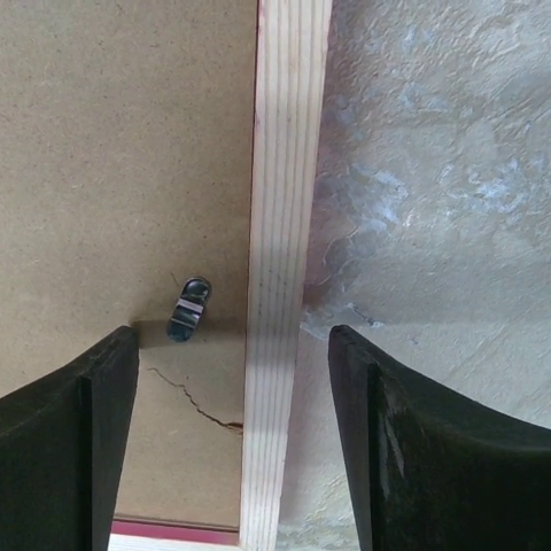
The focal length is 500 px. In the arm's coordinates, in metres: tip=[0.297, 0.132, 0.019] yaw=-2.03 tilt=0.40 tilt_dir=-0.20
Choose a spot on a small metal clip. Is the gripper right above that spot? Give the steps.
Small metal clip: pixel (184, 321)
Where the gripper would land: (234, 328)
Gap right in the picture ≈ -0.015 m
Gap up in the picture ≈ 0.004 m
Picture right, in the arm's axes = (cos(yaw), sin(yaw)) = (cos(-2.03), sin(-2.03)) = (-0.443, -0.896)
Picture up, in the arm's axes = (-sin(yaw), cos(yaw)) = (0.896, -0.443)
Move = gap right · picture right + gap up · picture up = -0.015 · (-0.443, -0.896) + 0.004 · (0.896, -0.443) = (0.010, 0.012) m
New position = tip + move = (0.297, 0.132) + (0.010, 0.012) = (0.307, 0.144) m
Length of the move = √(0.010² + 0.012²) = 0.016 m
Lined up (within 0.02 m)? 0.016 < 0.02, so yes
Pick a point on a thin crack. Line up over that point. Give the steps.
Thin crack: pixel (231, 425)
Where the gripper would land: (234, 328)
Gap right in the picture ≈ -0.002 m
Gap up in the picture ≈ -0.042 m
Picture right, in the arm's axes = (cos(yaw), sin(yaw)) = (cos(-2.03), sin(-2.03)) = (-0.443, -0.896)
Picture up, in the arm's axes = (-sin(yaw), cos(yaw)) = (0.896, -0.443)
Move = gap right · picture right + gap up · picture up = -0.002 · (-0.443, -0.896) + (-0.042) · (0.896, -0.443) = (-0.037, 0.020) m
New position = tip + move = (0.297, 0.132) + (-0.037, 0.020) = (0.260, 0.152) m
Length of the move = √((-0.037)² + 0.020²) = 0.042 m
Lined up before the move (within 0.02 m)? 0.042 ≥ 0.02, so no
